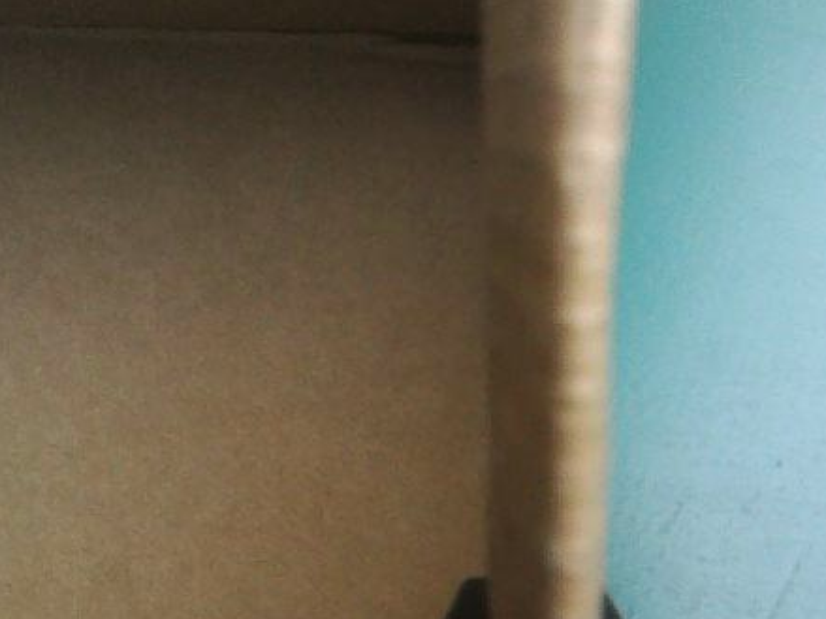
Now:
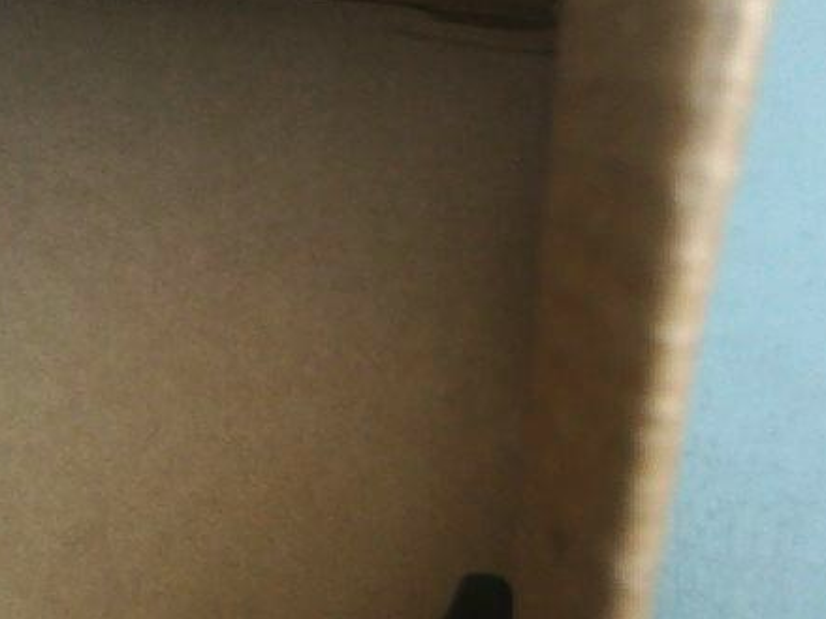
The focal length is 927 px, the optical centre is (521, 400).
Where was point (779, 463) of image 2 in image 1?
out of view
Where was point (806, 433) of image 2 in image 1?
out of view
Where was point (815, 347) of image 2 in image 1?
out of view
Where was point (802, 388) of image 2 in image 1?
out of view
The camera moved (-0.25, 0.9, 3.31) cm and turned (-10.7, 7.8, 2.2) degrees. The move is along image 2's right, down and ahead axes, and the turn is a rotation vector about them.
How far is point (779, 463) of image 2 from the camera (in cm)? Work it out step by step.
In image 1: out of view, so can't triangulate
Depth by eye ≈ 31.6 cm
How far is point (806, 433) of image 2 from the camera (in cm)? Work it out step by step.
In image 1: out of view, so can't triangulate
Depth by eye ≈ 31.8 cm
